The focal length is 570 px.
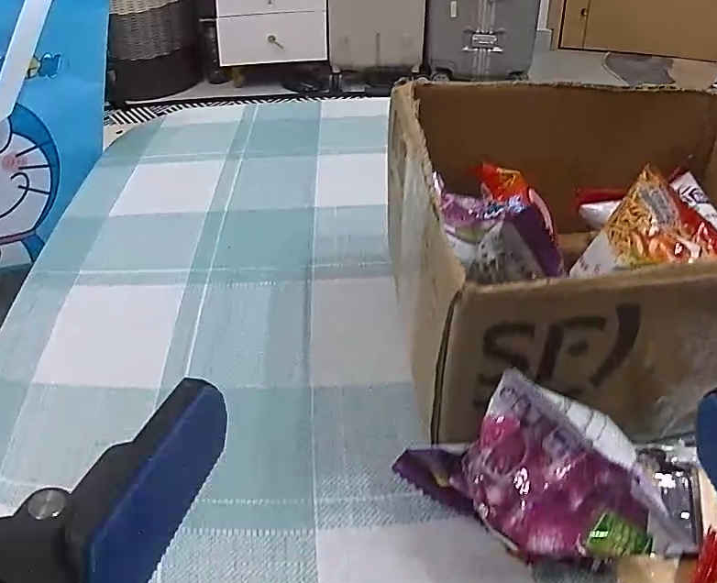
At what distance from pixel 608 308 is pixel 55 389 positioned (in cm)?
33.0

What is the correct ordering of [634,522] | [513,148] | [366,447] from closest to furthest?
[634,522] → [366,447] → [513,148]

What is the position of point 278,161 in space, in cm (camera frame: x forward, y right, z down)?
(54.8, -8.2, -12.6)

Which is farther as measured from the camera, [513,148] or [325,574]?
[513,148]

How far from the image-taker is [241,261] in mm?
428

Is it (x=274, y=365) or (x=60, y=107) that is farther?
(x=60, y=107)

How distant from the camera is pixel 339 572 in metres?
0.247

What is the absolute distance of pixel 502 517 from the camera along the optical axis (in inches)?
8.28

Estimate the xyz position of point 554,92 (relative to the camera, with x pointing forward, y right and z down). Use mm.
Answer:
(340, 127, -131)

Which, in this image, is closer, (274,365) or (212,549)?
(212,549)

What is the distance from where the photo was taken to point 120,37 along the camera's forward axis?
2086 millimetres

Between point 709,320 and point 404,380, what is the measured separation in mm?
180

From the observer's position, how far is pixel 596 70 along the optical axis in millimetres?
2539

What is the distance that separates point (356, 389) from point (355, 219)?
178 millimetres

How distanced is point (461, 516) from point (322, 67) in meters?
2.193

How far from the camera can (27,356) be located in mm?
352

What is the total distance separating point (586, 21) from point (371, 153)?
9.231ft

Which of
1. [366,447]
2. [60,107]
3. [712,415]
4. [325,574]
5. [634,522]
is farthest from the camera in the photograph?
[60,107]

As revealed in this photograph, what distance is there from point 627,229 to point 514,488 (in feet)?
0.502

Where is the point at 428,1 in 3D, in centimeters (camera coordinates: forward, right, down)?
(200.1, 24.6, -113.5)

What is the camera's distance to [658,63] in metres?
2.720

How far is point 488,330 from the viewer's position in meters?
0.207

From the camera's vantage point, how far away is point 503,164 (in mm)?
376
